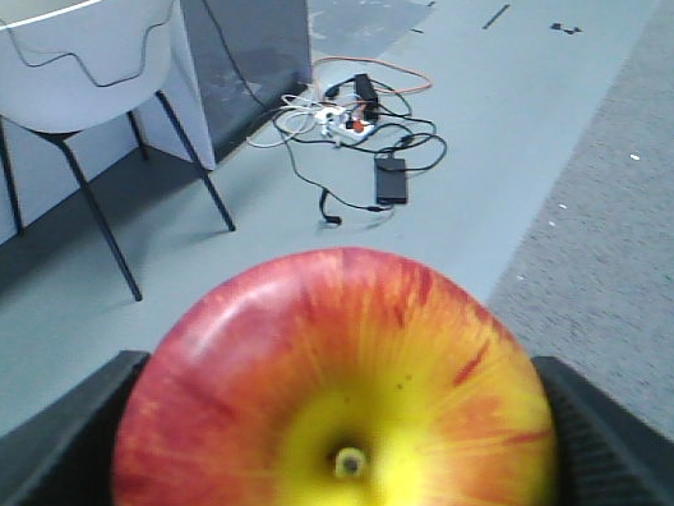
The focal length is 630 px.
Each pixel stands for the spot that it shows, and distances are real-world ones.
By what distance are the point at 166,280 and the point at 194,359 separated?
1.723m

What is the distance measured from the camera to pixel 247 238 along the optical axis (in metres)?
1.864

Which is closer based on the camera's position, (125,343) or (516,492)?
(516,492)

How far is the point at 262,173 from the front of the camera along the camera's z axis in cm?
208.8

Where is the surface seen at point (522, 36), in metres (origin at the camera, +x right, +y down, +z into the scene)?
(0.797, -0.931, 2.698)

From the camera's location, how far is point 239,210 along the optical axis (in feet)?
6.425

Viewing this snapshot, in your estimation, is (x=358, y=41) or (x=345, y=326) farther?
(x=358, y=41)

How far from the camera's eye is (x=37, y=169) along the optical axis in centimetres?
188.5

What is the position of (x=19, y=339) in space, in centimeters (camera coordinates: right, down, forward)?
(-81.0, 22.0, 163.1)

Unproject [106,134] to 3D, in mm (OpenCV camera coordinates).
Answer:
(-748, -384, 2055)

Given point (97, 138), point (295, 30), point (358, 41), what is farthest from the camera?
point (358, 41)

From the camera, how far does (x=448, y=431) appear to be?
94mm

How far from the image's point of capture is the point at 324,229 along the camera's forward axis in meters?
1.882

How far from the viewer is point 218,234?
1.882m

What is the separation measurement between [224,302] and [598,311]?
53.3 cm

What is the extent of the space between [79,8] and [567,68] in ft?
6.311

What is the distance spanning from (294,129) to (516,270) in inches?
68.51

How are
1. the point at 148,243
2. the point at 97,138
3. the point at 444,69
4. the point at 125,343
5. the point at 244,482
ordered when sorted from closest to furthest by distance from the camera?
the point at 244,482, the point at 125,343, the point at 148,243, the point at 97,138, the point at 444,69

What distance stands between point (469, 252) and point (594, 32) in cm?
149.6

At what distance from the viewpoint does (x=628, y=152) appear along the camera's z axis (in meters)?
0.735

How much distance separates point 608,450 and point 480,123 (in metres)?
2.267

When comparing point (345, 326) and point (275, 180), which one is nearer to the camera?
point (345, 326)

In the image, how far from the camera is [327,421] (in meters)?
0.096
